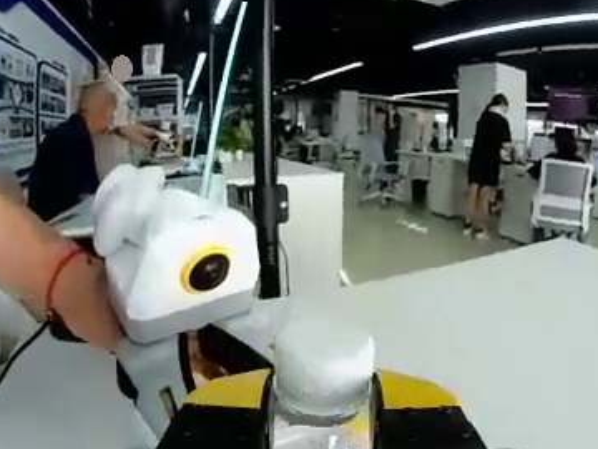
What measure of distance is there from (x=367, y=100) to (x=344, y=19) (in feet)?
4.831

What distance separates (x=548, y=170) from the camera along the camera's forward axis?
7.203 ft

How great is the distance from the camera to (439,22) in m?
3.990

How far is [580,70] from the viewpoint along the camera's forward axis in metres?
3.862

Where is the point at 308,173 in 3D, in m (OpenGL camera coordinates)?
(0.049, 0.275, -1.895)

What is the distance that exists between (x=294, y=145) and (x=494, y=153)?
3159mm

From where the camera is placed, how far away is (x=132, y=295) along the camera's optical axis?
0.147m

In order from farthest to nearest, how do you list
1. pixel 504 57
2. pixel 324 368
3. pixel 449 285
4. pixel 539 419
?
pixel 504 57 > pixel 449 285 > pixel 539 419 > pixel 324 368

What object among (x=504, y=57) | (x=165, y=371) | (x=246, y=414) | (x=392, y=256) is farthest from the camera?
(x=504, y=57)

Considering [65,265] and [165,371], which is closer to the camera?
[165,371]

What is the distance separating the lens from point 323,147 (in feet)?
17.701

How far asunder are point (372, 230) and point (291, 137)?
98.89 inches

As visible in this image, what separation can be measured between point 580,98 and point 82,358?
3761 mm

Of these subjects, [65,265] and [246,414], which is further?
[65,265]

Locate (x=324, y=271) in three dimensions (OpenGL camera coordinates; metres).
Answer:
(0.149, -0.276, -2.026)

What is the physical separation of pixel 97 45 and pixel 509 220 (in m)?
6.082

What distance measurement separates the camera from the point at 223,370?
8.06 inches

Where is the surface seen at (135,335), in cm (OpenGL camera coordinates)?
(-8.1, -5.4, -15.4)

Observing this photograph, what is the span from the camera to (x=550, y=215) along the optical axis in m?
2.242

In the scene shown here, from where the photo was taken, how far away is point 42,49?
254.0 centimetres

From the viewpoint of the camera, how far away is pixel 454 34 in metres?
4.059

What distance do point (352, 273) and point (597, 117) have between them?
272.9 centimetres

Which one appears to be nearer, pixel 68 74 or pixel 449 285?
pixel 449 285
